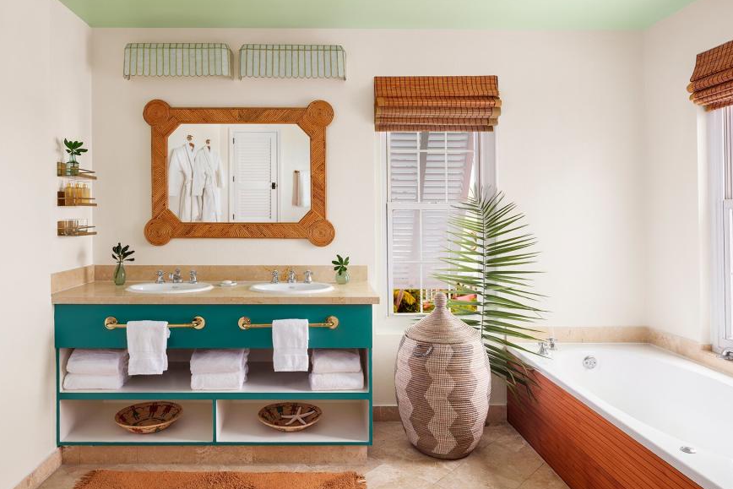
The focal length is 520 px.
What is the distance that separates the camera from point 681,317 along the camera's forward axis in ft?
10.0

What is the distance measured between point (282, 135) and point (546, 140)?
5.51ft

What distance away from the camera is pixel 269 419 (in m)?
2.90

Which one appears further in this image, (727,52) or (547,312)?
(547,312)

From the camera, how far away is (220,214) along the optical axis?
10.8ft

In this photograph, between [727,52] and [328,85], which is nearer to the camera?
[727,52]

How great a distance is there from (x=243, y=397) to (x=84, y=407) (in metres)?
1.07

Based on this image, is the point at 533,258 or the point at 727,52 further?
the point at 533,258

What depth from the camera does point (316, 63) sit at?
3.21 metres

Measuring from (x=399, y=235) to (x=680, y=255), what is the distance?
5.50ft

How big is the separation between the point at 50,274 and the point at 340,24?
2175 millimetres

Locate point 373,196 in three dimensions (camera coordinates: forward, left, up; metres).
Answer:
(3.33, -0.05, 0.30)

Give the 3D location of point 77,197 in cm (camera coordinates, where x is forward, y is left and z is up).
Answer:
(291, 159, 26)

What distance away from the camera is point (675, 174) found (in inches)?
121

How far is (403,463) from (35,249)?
6.89 feet

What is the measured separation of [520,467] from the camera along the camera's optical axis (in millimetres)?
2674

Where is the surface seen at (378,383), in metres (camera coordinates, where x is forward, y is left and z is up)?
(3.31, -0.08, -0.88)

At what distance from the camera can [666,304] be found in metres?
3.18

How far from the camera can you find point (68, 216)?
2.98 meters

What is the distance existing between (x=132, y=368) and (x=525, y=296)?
2.34 meters

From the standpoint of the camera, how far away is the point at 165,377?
9.66 ft
